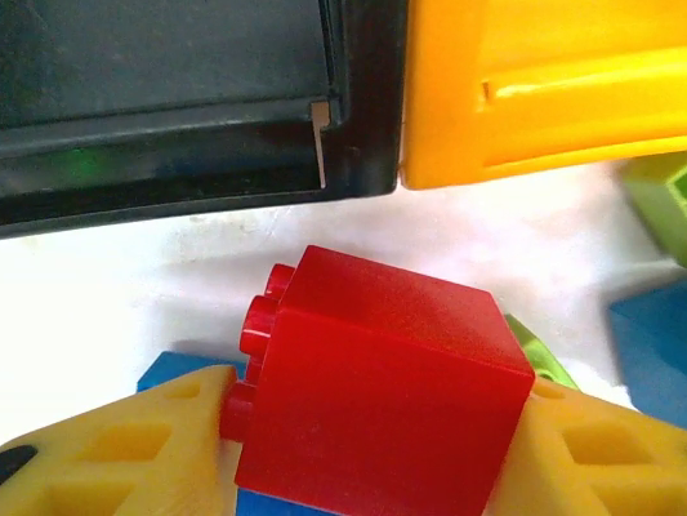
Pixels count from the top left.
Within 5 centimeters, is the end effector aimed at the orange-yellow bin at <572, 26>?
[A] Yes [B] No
B

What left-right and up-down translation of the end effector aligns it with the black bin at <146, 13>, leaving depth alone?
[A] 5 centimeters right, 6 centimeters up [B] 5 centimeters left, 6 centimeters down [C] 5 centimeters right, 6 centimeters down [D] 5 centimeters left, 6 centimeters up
D

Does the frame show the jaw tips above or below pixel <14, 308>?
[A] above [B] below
B

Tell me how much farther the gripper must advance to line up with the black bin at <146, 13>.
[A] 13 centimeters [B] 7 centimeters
B

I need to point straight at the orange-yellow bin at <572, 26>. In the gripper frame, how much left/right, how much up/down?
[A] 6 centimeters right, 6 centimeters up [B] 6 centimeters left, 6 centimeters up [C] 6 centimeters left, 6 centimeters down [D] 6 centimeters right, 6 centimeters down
A

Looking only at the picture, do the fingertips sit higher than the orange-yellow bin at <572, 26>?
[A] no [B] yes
A

